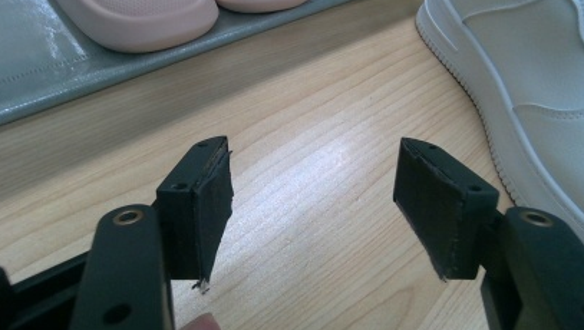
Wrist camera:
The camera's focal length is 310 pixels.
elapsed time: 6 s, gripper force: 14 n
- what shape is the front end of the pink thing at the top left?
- rounded
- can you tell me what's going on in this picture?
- an open black gripper is held over a light wood surface, with a pale shoe on the right and pink rounded items on a grey tray at the top left.
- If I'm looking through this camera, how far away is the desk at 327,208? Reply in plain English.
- The distance from the camera to the desk at 327,208 is 17.7 cm.
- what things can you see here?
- black gripper, pale shoe, pink rounded items, grey tray, wooden surface
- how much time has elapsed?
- 6 s
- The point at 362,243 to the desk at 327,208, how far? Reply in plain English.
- The real-world distance between the point at 362,243 and the desk at 327,208 is approximately 2.6 cm.
